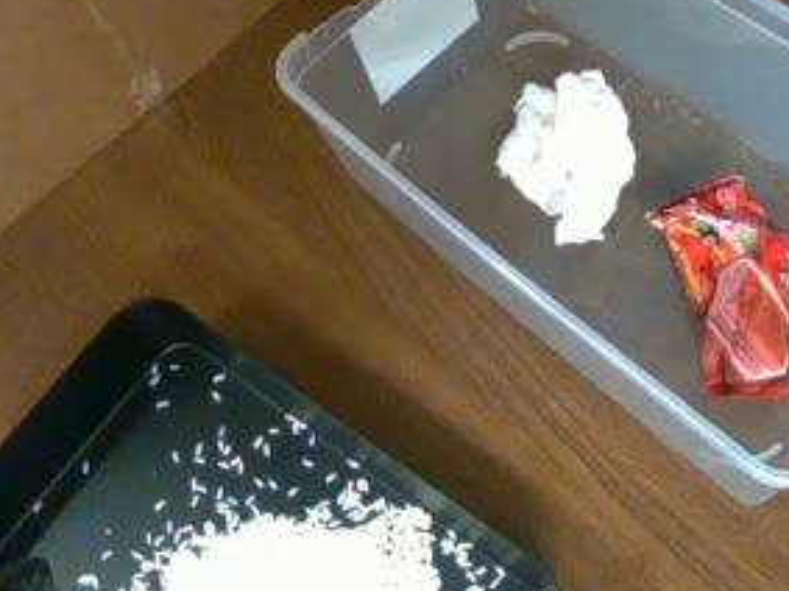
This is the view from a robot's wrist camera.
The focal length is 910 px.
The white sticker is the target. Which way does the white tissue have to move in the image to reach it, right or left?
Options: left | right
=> left
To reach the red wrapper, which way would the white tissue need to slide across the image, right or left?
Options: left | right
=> right
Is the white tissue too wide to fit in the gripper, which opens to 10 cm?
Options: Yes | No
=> No
